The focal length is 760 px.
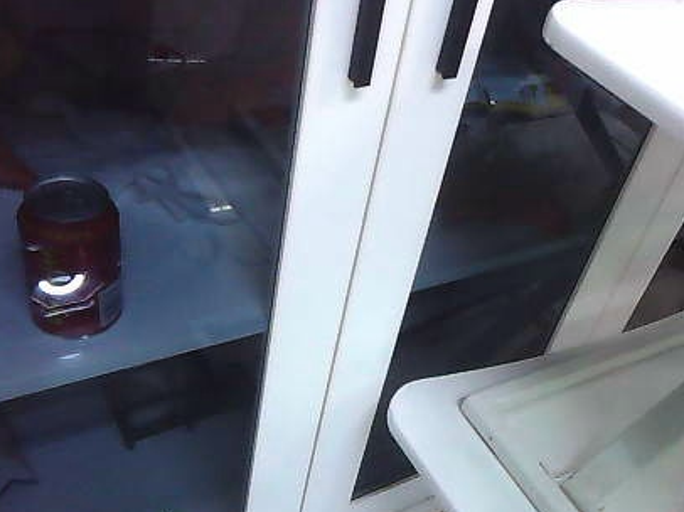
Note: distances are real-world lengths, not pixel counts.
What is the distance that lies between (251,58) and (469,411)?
42.3cm

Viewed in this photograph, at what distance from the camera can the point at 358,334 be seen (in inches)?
27.95

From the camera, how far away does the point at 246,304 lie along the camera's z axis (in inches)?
25.25

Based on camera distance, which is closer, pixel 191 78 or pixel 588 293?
pixel 191 78

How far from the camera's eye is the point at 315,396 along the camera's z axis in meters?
0.746

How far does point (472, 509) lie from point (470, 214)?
0.265 metres

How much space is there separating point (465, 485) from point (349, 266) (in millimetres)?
231

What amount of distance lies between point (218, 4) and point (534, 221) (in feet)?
1.328

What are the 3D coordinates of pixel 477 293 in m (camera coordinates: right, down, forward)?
(0.145, 0.040, 0.808)

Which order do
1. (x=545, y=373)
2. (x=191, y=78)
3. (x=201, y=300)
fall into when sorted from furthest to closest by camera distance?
(x=545, y=373) → (x=201, y=300) → (x=191, y=78)

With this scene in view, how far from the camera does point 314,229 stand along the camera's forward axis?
23.46 inches

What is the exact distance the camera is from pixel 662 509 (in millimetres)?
669

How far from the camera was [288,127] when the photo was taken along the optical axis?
1.753 feet

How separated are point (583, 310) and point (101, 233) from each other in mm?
593

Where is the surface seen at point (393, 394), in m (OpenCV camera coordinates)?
(0.056, 0.152, 0.825)

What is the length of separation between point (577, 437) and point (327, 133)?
414 millimetres

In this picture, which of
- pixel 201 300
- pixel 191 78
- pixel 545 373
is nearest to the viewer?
pixel 191 78

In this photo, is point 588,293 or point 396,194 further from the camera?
point 588,293

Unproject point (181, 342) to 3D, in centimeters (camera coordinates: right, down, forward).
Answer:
(-12.9, 7.0, 62.7)

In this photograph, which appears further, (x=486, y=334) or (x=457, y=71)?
(x=486, y=334)

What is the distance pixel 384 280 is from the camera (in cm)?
67.8

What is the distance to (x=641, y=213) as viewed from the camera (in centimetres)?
83.1

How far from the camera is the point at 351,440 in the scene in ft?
2.736
